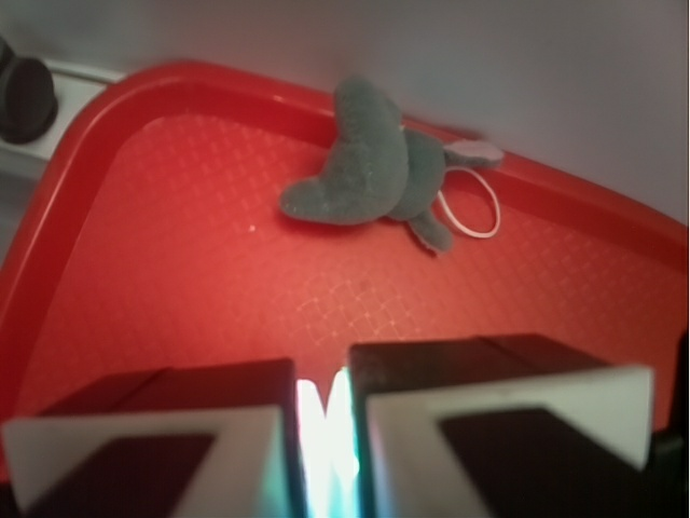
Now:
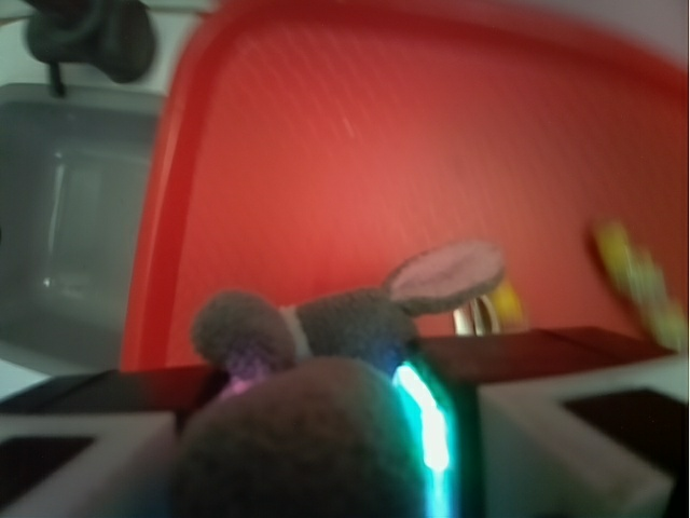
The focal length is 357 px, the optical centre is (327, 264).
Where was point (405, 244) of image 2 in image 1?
[303, 356]
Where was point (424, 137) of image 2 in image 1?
[330, 242]
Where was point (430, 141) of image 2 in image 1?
[336, 247]
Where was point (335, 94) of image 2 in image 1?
[241, 188]
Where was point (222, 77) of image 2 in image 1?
[119, 152]
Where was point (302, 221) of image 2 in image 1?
[185, 322]
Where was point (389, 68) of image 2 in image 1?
[300, 170]
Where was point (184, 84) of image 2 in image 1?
[71, 153]
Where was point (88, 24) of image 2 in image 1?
out of view
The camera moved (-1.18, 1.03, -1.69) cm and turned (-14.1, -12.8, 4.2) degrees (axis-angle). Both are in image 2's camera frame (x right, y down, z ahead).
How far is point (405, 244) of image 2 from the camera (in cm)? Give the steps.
In image 1: (303, 356)
Lens distortion: small
Without the rotation = (303, 356) rotated by (14.1, 12.8, -4.2) degrees = (387, 265)
Parallax in y = 265 − 244 = 21 px
Pixels from centre = 265 − 264 = 1 px
Depth = (focal length × move down − pixels from centre × move ahead) ÷ parallax = (357 × 1.03 − 1 × (-1.69)) ÷ 21 = (367.71 − (-1.69)) ÷ 21 = 369.4 ÷ 21 = 17.6 cm
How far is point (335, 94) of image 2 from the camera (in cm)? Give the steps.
In image 1: (241, 188)
Lens distortion: small
Without the rotation = (241, 188) rotated by (14.1, 12.8, -4.2) degrees = (310, 97)
Parallax in x = 310 − 335 = -25 px
Pixels from centre = 310 − 327 = -17 px
Depth = (focal length × move right − pixels from centre × move ahead) ÷ parallax = (357 × (-1.18) − (-17) × (-1.69)) ÷ (-25) = (-421.26 − 28.73) ÷ (-25) = -449.99 ÷ (-25) = 18.0 cm
